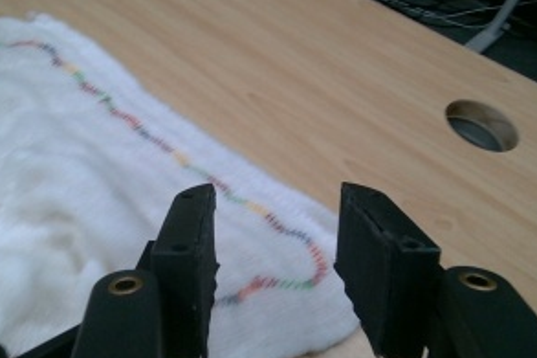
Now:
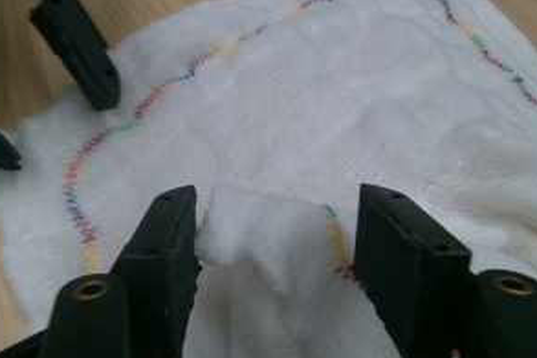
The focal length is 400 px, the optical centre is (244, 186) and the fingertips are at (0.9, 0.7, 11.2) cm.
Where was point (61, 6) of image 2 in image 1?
out of view
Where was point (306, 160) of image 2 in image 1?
out of view
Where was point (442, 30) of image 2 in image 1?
[42, 74]
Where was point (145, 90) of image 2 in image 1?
out of view
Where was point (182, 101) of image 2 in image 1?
out of view
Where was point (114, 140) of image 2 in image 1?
out of view
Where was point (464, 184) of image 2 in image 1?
[19, 199]
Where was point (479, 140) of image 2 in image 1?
[15, 163]
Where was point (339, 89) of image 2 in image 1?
out of view
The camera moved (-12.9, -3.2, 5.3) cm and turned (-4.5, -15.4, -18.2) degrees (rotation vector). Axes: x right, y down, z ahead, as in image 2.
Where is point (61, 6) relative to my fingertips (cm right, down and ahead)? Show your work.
Same point in image 1: out of view, so can't triangulate
Depth by eye ~ 13.4 cm
Right of the camera = (x - centre x) * depth / focal length = (61 - 244) * 13.4 / 400 = -6.1 cm
Down from the camera = (y - centre y) * depth / focal length = (6 - 186) * 13.4 / 400 = -6.0 cm
From the fingertips = (right, down, depth) - fingertips = (-6.1, -6.0, 13.4) - (0.9, 0.7, 11.2) = (-7.0, -6.7, 2.2) cm
Is that point where the fingertips would close? no
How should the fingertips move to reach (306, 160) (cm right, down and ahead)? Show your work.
Same point in image 1: out of view, so can't triangulate
Depth by eye ~ 15.6 cm
Right of the camera = (x - centre x) * depth / focal length = (306 - 244) * 15.6 / 400 = 2.4 cm
Down from the camera = (y - centre y) * depth / focal length = (160 - 186) * 15.6 / 400 = -1.0 cm
From the fingertips = (right, down, depth) - fingertips = (2.4, -1.0, 15.6) - (0.9, 0.7, 11.2) = (1.5, -1.7, 4.4) cm
Is that point where the fingertips would close? no
